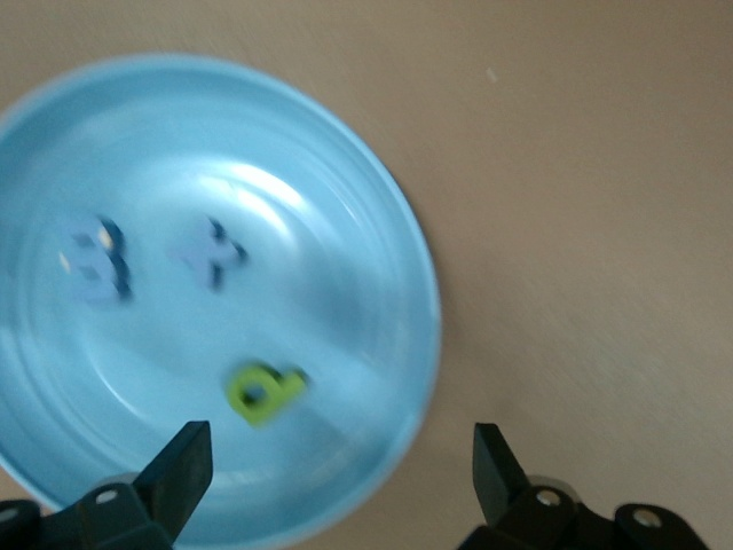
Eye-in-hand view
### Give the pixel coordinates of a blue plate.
<389, 229>

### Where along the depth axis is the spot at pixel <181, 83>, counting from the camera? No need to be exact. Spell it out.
Sixteen centimetres

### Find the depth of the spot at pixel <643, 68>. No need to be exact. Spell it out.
Eighteen centimetres

